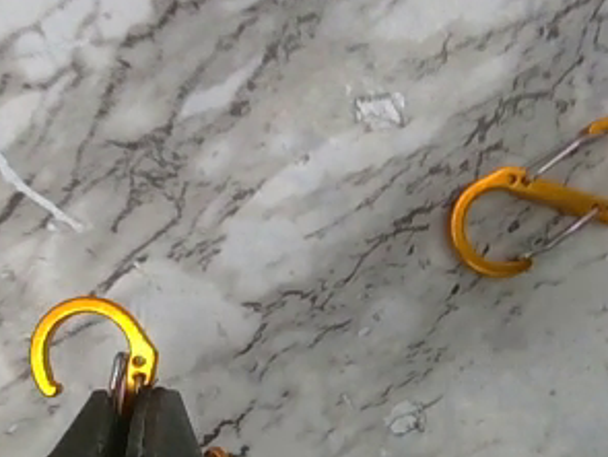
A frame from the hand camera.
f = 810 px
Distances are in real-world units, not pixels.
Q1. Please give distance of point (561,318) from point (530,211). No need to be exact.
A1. 25 mm

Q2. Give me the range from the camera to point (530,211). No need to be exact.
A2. 192 mm

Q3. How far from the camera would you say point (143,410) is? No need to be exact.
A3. 125 mm

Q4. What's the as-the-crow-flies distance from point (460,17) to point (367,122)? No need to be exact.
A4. 32 mm

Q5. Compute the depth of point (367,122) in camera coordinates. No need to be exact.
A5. 188 mm

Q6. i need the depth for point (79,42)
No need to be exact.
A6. 179 mm

